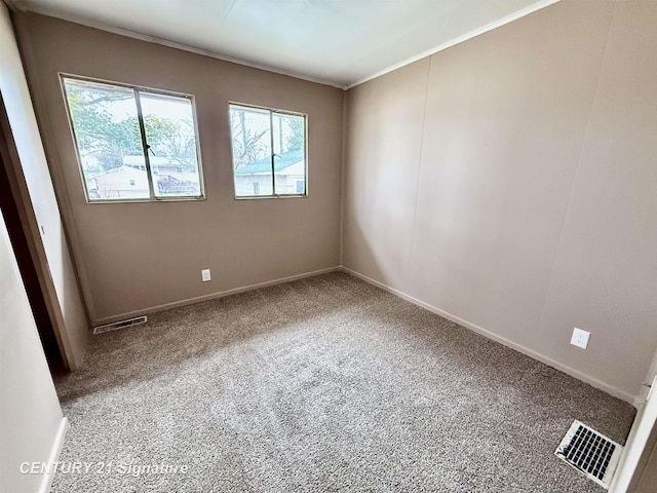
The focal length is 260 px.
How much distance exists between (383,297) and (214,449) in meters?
2.11

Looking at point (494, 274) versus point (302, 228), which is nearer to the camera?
point (494, 274)

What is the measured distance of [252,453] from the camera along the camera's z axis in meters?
1.26

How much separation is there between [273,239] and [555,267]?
2.60 metres

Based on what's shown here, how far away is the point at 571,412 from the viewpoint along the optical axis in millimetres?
1501

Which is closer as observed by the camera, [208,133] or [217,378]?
[217,378]

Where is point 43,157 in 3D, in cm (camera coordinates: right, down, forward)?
(-202, -63, 186)

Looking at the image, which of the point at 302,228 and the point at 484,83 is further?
the point at 302,228

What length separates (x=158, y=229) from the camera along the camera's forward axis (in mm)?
2441

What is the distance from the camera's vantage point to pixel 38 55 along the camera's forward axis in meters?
1.82

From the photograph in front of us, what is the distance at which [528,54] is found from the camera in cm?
176

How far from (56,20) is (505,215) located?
11.6 feet

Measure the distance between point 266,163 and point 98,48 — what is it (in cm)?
153

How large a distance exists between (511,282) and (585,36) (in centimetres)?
159

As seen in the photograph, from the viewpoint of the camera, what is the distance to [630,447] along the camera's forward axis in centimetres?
113

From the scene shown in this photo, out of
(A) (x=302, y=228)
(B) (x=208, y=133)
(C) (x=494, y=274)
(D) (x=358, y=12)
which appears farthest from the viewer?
(A) (x=302, y=228)

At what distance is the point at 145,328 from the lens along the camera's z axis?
2297mm

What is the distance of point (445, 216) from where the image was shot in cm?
241

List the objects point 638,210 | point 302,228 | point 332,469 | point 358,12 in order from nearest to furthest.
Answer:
point 332,469, point 638,210, point 358,12, point 302,228

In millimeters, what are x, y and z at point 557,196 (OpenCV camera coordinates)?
(1518, -330, 1734)

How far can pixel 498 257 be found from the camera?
6.85ft

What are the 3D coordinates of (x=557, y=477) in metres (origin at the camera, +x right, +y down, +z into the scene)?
(1.03, 1.03, 1.17)

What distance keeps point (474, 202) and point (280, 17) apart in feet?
6.59
